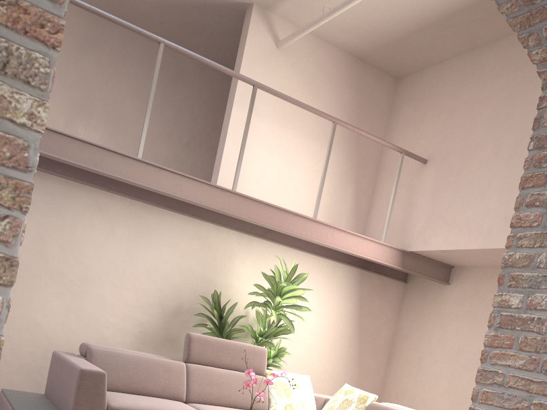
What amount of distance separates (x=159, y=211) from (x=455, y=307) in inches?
129

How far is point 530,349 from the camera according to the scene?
2.17 m

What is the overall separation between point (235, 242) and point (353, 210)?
5.27ft

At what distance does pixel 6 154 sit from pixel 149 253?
4.72 metres

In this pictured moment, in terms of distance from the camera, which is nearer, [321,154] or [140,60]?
[321,154]

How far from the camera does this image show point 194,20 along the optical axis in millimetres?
7385

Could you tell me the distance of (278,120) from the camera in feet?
22.3

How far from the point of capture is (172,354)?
19.2 ft

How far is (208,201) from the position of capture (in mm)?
5436

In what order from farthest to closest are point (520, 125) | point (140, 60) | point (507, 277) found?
1. point (140, 60)
2. point (520, 125)
3. point (507, 277)

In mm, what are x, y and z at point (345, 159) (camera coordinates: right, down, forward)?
(807, -483, 7181)

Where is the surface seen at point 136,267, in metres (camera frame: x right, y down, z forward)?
(-1.28, 0.57, 5.78)

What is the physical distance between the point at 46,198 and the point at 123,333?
1.35 metres

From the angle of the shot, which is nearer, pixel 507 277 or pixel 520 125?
pixel 507 277

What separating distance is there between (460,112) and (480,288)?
1769 mm

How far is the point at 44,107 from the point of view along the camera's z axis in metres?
1.26

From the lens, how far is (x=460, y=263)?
654cm

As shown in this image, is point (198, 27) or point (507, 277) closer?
point (507, 277)

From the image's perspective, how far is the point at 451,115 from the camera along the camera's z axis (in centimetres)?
660

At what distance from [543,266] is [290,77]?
4.94 m

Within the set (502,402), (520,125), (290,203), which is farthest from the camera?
(290,203)

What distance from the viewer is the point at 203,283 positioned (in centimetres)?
610

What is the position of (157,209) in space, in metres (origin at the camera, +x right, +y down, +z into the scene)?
(-1.09, 0.05, 5.95)
